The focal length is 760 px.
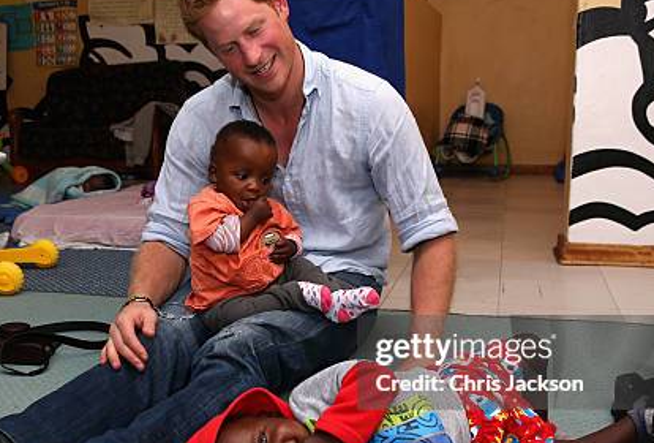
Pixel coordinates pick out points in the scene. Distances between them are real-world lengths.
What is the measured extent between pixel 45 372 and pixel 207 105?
68 centimetres

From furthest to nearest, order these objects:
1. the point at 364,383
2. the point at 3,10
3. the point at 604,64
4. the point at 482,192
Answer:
1. the point at 3,10
2. the point at 482,192
3. the point at 604,64
4. the point at 364,383

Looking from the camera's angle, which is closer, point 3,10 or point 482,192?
point 482,192

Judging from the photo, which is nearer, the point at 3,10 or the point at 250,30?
the point at 250,30

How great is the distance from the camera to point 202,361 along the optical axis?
118 cm

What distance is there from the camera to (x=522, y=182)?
5298mm

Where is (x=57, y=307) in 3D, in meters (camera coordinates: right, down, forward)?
(-0.78, 0.25, 2.14)

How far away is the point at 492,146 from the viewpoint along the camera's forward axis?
18.5 ft

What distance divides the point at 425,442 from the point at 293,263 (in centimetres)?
53

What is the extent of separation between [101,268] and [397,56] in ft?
4.07

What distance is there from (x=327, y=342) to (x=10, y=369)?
74 centimetres

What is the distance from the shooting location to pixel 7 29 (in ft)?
18.8

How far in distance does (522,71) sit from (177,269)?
16.0 ft

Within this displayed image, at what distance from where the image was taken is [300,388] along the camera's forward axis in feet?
3.55

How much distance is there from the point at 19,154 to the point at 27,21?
1.19 meters

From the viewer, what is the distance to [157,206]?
4.93ft

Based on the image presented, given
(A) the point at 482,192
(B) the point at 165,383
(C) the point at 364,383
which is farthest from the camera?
(A) the point at 482,192

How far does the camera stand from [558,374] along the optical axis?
1267 millimetres

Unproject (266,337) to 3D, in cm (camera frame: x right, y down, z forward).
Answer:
(-10, 20, 127)

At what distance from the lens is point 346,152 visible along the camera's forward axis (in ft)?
4.64

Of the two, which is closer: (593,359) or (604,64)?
(593,359)

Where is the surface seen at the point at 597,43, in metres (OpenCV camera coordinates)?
(0.89, -0.59, 2.62)

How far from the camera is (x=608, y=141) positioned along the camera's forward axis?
265cm
